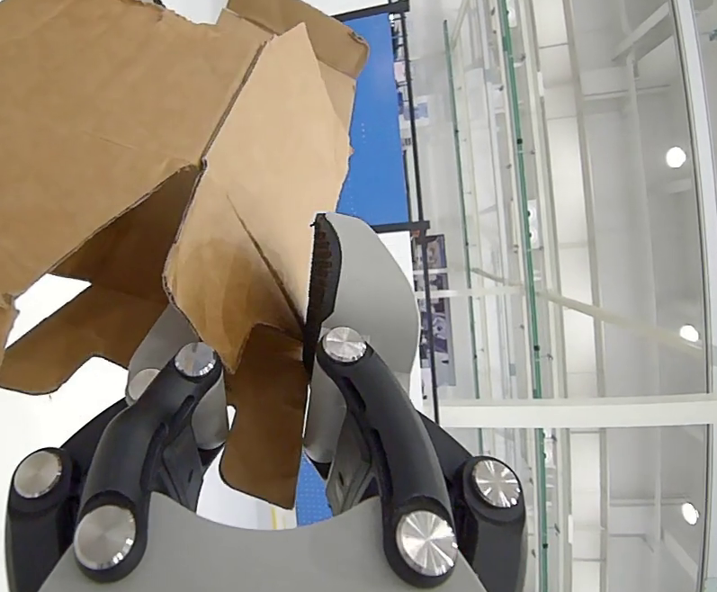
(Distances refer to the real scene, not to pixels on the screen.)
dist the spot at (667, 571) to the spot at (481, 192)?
about 3.80 m
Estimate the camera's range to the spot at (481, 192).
about 4.79 m
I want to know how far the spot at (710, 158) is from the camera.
about 3.39 m
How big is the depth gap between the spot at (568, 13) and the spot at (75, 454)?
about 4.12 m
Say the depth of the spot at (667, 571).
about 4.32 m
